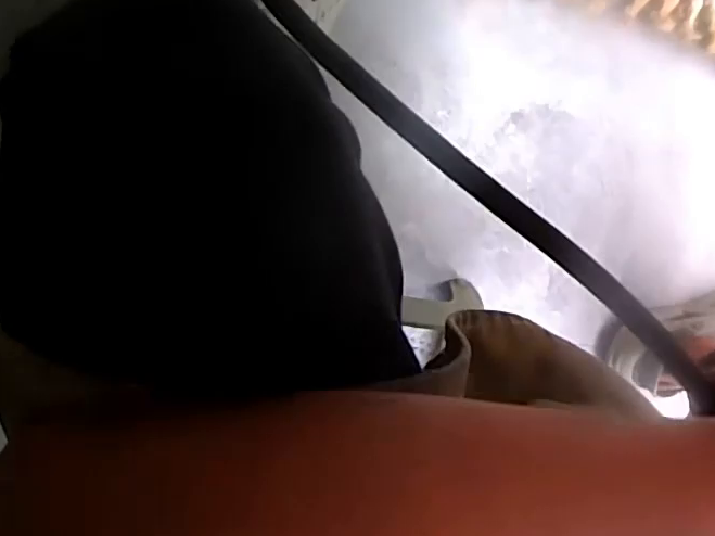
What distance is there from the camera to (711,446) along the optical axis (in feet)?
0.540

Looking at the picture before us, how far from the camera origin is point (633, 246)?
29.86 inches

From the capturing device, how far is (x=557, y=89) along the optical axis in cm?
66.6

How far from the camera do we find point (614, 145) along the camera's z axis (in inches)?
27.49
